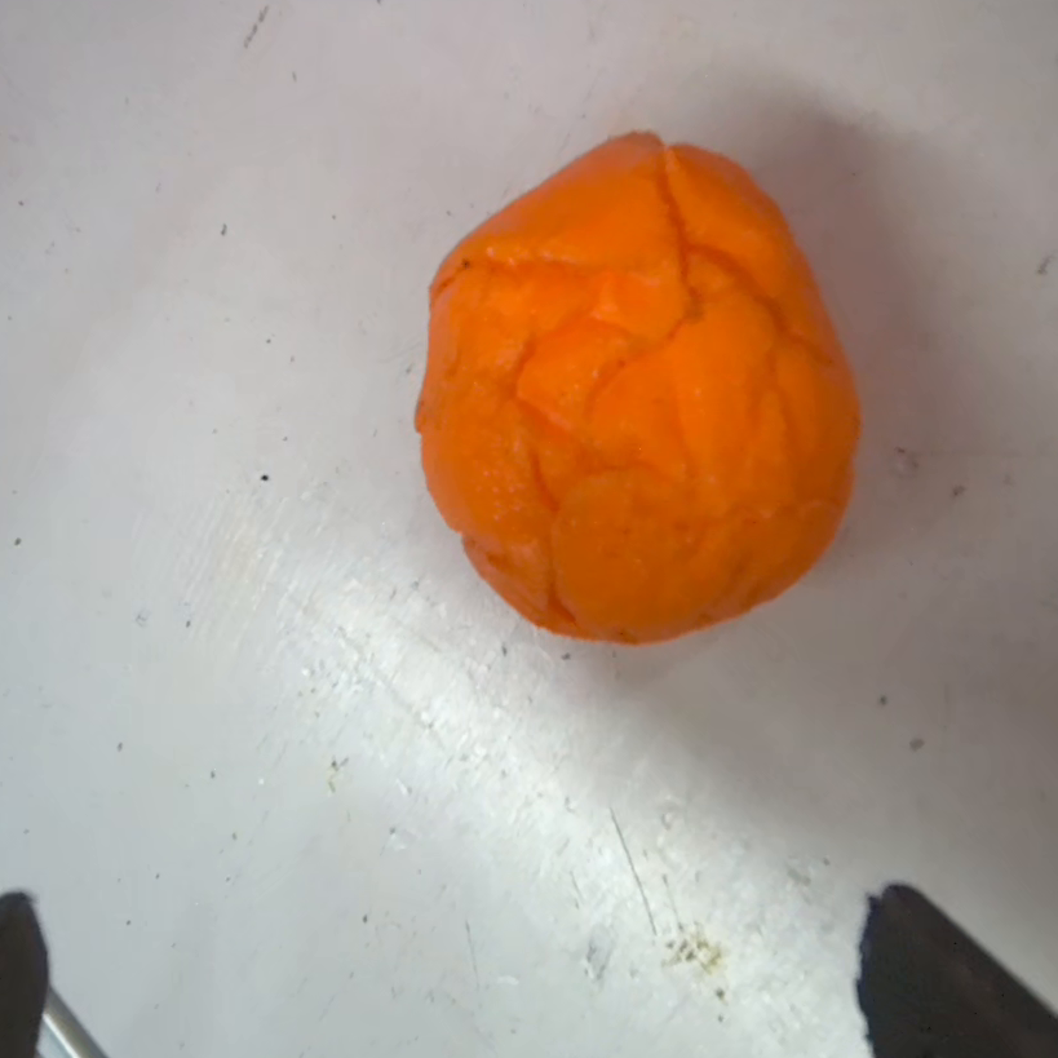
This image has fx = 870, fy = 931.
The round orange seen at (637, 404) — how wide is it in reality?
Answer: Around 5.9cm
